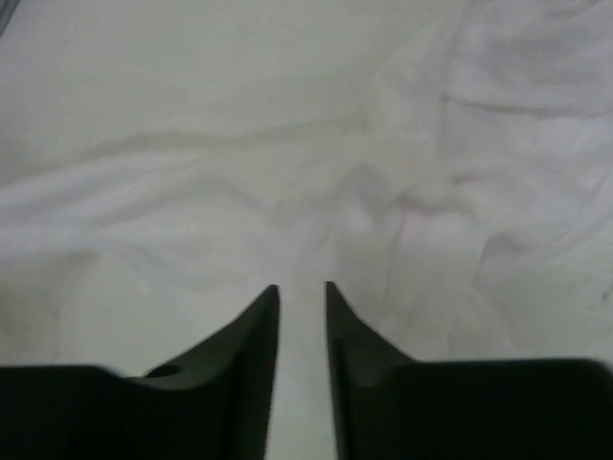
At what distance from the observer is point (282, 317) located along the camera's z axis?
10.21 inches

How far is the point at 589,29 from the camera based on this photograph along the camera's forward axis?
0.176 m

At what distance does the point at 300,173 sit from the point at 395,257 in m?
0.079

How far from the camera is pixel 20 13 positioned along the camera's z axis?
1.346ft

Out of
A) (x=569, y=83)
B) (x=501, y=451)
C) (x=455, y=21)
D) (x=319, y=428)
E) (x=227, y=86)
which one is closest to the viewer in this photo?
(x=501, y=451)

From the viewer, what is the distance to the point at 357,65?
23.1 centimetres

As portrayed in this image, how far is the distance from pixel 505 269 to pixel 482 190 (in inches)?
1.59

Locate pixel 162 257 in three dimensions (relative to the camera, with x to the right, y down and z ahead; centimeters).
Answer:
(-11.1, 2.1, 31.3)

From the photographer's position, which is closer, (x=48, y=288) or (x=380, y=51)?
(x=380, y=51)

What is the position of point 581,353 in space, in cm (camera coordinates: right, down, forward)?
(12.6, 5.6, 17.8)

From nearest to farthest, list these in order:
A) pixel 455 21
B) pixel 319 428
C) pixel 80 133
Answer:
pixel 455 21
pixel 319 428
pixel 80 133

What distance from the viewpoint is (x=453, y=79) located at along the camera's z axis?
8.07 inches

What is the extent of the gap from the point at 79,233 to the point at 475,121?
1.116ft

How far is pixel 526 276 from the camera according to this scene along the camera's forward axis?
0.621ft

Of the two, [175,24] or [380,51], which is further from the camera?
[175,24]

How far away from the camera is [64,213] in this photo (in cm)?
38.0

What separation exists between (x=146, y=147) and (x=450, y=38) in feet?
0.765

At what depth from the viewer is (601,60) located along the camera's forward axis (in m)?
0.174

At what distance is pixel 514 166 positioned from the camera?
0.191 m

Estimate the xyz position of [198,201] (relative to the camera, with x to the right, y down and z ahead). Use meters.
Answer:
(-0.078, -0.020, 0.294)

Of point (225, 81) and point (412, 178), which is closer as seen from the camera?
point (412, 178)

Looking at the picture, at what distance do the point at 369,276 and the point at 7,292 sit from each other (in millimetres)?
416

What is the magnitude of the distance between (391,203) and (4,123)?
433 millimetres
